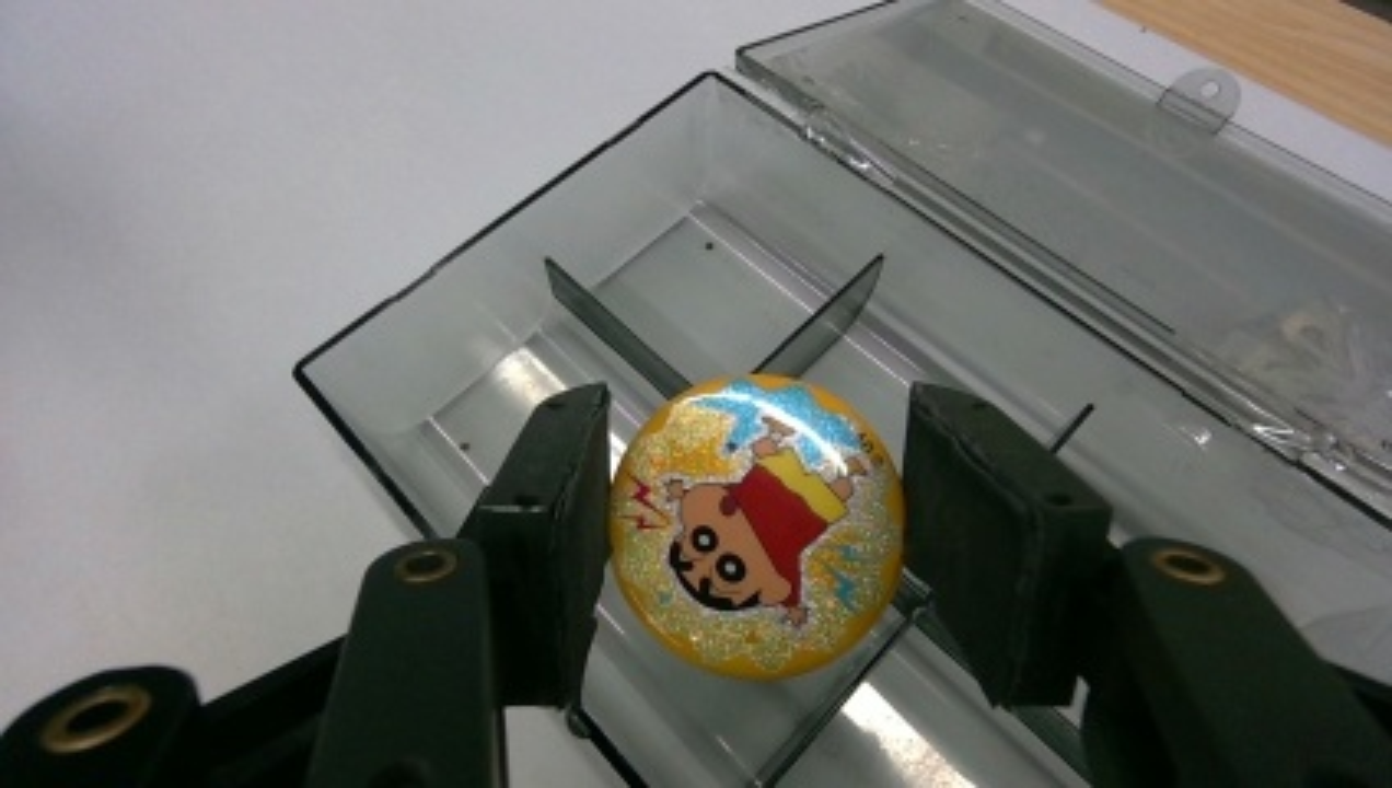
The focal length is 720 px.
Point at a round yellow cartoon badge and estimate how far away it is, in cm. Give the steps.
Location: (756, 503)
Opposite edges: (756, 375), (756, 678)
Size in the image = 678 − 375 = 303 px
Actual size ≈ 3.9 cm
Depth = focal length × actual size ÷ size in the image = 720 × 3.9 ÷ 303 = 9.3 cm
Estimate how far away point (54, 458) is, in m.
0.19
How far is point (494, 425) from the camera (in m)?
0.18
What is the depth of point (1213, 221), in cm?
20.2
